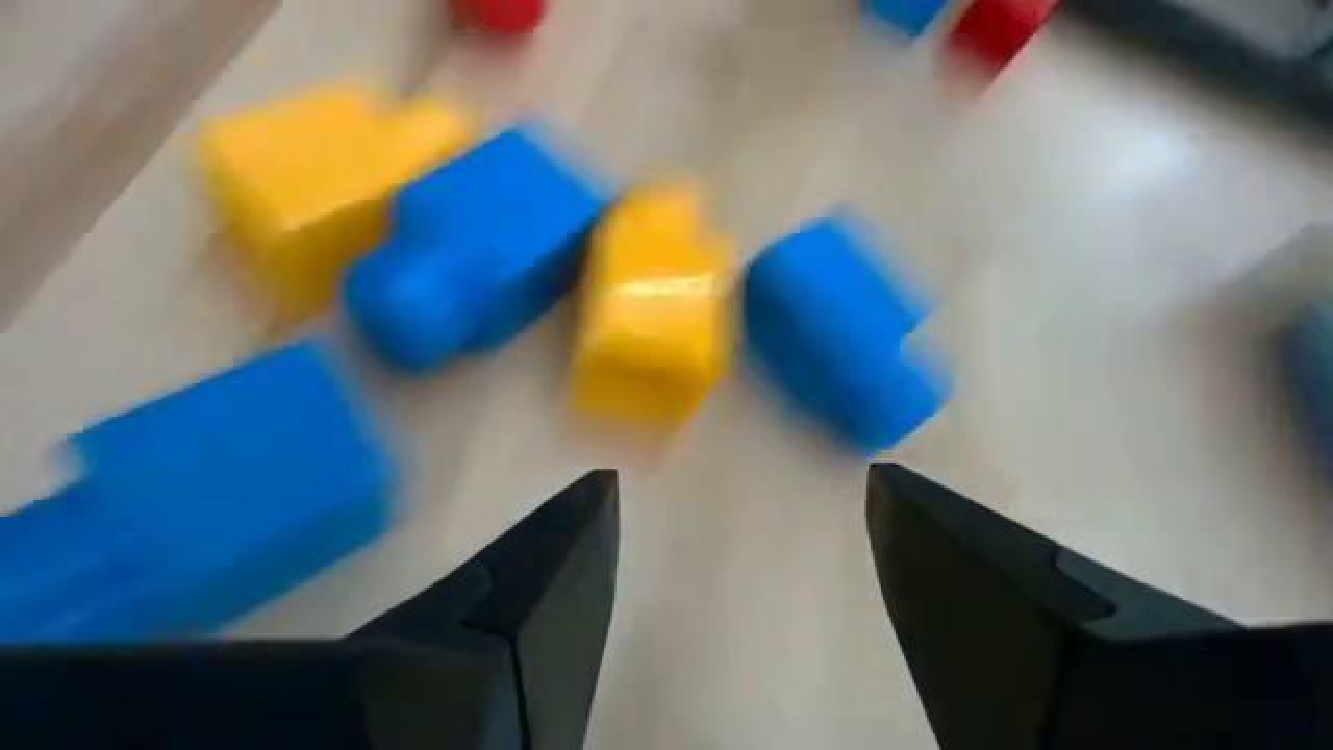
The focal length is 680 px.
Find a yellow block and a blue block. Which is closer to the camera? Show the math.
Yellow block: at (313, 157), depth ≈ 13.7 cm
Blue block: at (230, 492), depth ≈ 10.3 cm
Compare the depths: 10.3 < 13.7
Closer to the camera: blue block
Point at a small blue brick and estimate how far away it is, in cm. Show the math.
Position in the image: (836, 309)
Opposite edges: (771, 246), (917, 425)
Span in the image = √((917 − 771)² + (425 − 246)²) = 231 px
True span ≈ 5.8 cm
Depth = focal length × true span ÷ span in the image = 680 × 5.8 ÷ 231 = 17.1 cm
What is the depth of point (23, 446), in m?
0.123
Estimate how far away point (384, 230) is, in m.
0.150
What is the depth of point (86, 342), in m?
0.134
